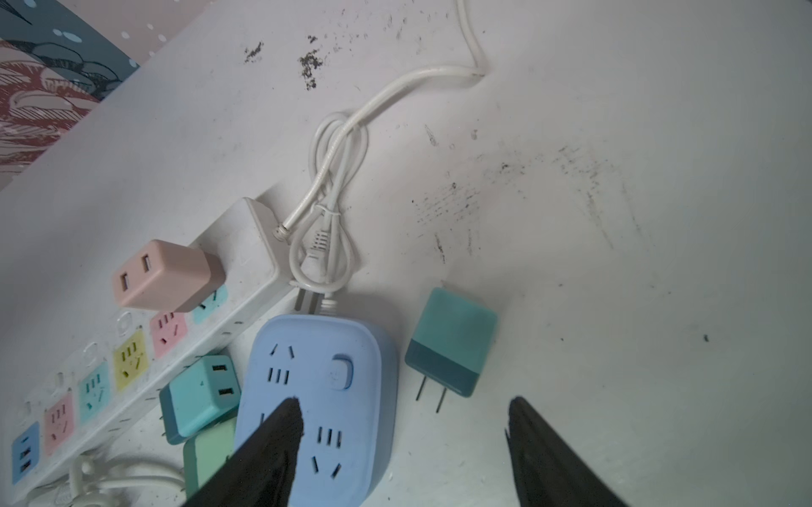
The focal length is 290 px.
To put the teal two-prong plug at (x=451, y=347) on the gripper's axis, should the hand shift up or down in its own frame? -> You'd move down.
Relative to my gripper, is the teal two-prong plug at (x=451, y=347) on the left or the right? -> The answer is right.
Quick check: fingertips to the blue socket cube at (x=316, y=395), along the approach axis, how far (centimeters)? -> It's 5.3 centimeters.
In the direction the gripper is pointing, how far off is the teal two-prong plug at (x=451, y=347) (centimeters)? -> 5.5 centimeters from the fingertips.
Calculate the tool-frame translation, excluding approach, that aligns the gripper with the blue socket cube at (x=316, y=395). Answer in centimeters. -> The gripper should go 5.1 centimeters to the left and 6.1 centimeters down.
